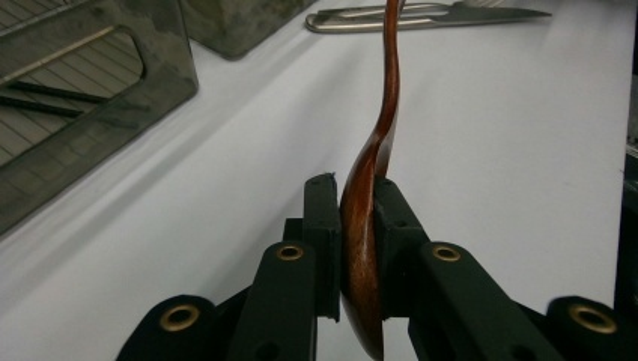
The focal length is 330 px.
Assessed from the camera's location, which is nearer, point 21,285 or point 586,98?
point 21,285

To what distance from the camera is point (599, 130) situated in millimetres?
235

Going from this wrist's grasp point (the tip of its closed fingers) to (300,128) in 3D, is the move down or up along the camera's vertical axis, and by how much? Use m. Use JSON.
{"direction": "up", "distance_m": 0.041}

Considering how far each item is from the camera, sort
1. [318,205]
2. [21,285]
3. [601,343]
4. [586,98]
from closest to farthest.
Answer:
[601,343] → [318,205] → [21,285] → [586,98]

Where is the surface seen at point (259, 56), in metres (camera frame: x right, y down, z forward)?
(-0.044, -0.092, 0.240)

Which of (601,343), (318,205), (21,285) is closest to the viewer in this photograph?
(601,343)

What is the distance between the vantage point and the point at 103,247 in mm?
156

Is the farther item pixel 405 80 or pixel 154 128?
pixel 405 80

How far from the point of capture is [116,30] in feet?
0.483

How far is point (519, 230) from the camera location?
0.604 ft

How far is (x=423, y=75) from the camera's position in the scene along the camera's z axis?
24.8cm

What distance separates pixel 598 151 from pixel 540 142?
0.133ft

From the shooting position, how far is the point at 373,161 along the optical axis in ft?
0.332

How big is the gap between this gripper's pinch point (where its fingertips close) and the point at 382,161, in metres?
0.019

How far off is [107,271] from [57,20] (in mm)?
107

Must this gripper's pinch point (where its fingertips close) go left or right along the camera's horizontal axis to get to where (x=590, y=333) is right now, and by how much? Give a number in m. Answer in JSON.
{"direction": "right", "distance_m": 0.033}

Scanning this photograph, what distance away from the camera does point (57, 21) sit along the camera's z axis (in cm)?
12.6

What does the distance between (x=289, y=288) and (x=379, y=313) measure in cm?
2.9

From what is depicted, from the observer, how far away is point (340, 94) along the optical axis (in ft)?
0.749

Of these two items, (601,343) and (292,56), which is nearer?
(601,343)

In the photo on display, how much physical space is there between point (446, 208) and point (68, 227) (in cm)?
19.8

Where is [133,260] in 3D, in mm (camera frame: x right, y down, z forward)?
(-88, 38, 154)

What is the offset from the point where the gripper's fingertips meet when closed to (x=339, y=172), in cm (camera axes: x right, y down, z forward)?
(0.2, -1.3, 8.0)

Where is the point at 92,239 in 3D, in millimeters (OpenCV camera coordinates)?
(-110, 29, 157)

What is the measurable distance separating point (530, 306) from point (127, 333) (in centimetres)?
18.9

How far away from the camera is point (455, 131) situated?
221 millimetres

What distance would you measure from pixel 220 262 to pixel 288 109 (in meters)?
0.108
